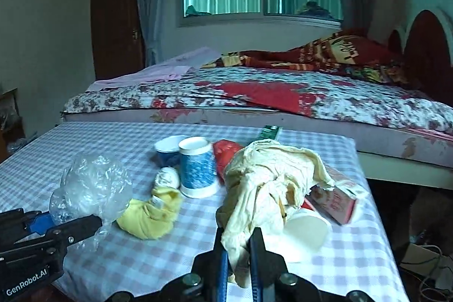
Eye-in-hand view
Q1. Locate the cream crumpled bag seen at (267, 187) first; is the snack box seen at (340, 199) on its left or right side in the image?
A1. Right.

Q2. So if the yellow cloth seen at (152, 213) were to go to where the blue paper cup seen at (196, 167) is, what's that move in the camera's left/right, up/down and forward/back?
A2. Right 5 centimeters, up 6 centimeters and forward 7 centimeters.

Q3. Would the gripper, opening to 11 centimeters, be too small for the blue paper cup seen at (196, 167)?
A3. No.

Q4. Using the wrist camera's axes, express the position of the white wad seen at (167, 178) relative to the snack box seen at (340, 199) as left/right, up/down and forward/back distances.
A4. Left 25 centimeters, up 3 centimeters and forward 6 centimeters.

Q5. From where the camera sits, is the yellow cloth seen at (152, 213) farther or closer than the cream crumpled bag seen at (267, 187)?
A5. Farther.

